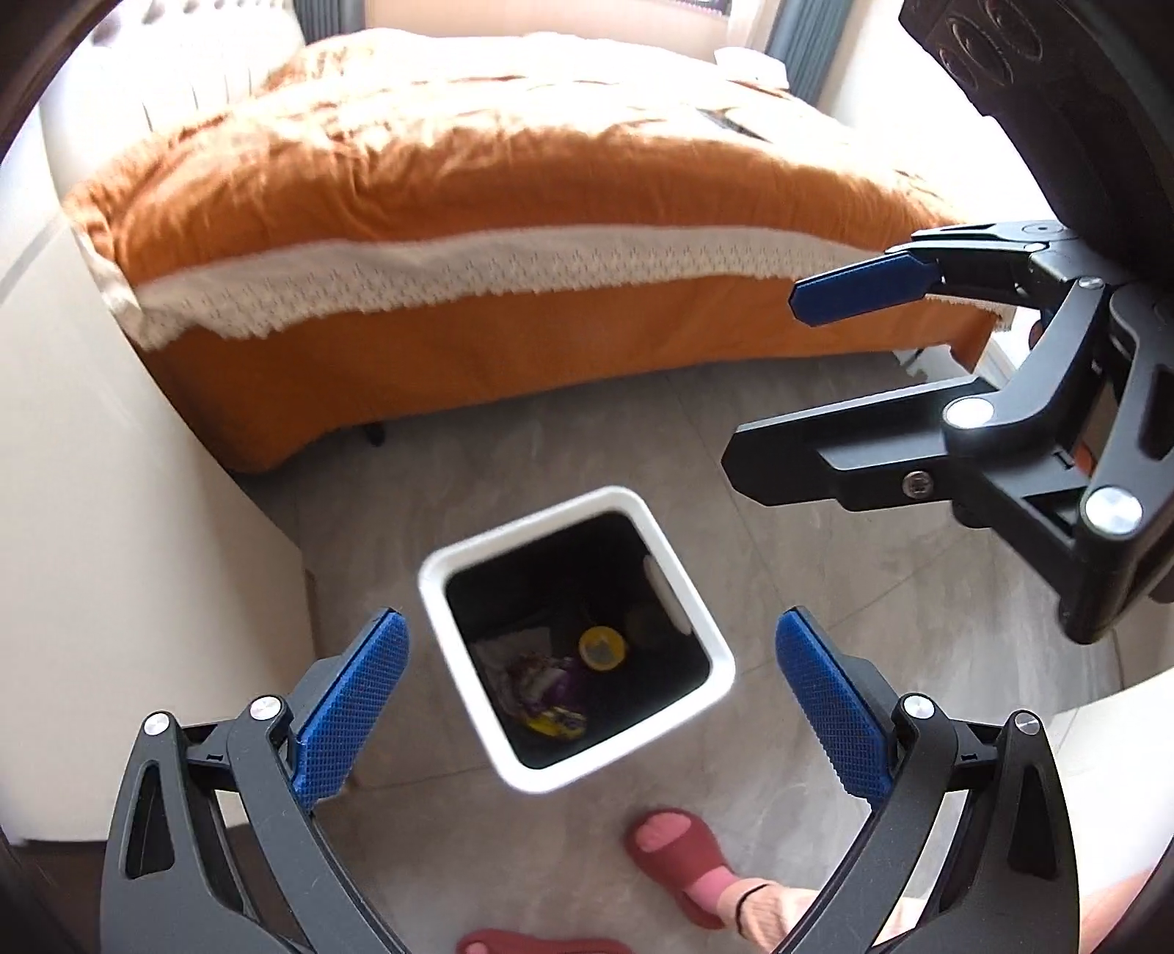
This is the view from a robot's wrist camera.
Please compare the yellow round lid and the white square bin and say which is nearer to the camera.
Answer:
The white square bin is closer.
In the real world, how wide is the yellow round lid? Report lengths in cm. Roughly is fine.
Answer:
Around 6 cm across.
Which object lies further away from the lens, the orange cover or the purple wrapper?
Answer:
The purple wrapper, I'd say.
